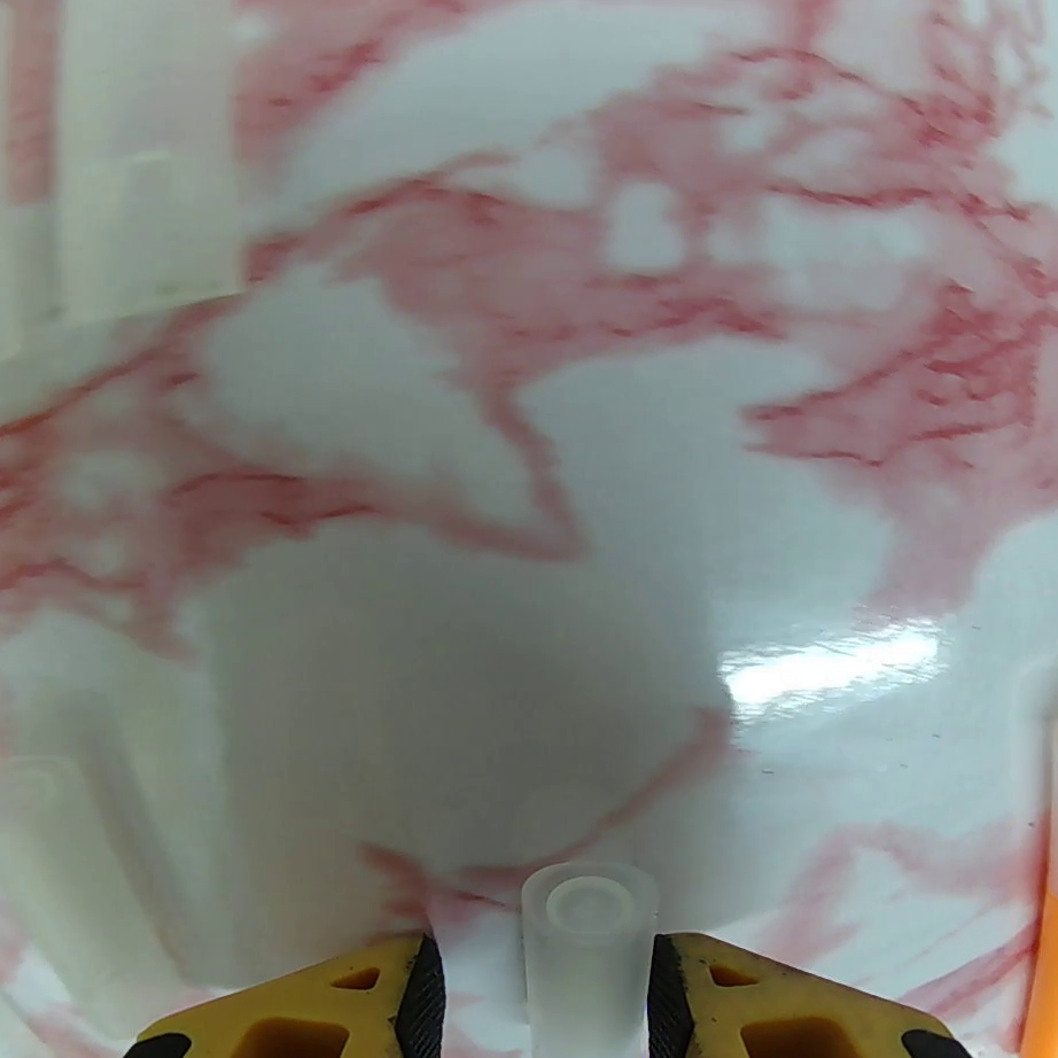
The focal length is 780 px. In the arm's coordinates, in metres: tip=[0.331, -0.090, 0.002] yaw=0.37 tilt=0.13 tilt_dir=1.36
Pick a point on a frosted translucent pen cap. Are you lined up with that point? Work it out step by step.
Frosted translucent pen cap: at (588, 917)
Going straight down, the gripper lands at: (499, 943)
Offset right in the picture ≈ 0.009 m
Offset up in the picture ≈ 0.009 m
Picture right, in the arm's axes = (cos(yaw), sin(yaw)) = (cos(0.37), sin(0.37)) = (0.932, 0.362)
Picture up, in the arm's axes = (-sin(yaw), cos(yaw)) = (-0.362, 0.932)
Move = offset right * picture right + offset up * picture up = 0.009 * (0.932, 0.362) + 0.009 * (-0.362, 0.932) = (0.005, 0.012) m
Goal = tip + move = (0.331, -0.090) + (0.005, 0.012) = (0.336, -0.078) m
Length of the move = sqrt(0.005^2 + 0.012^2) = 0.013 m
Lined up (within 0.02 m)? 0.013 < 0.02, so yes
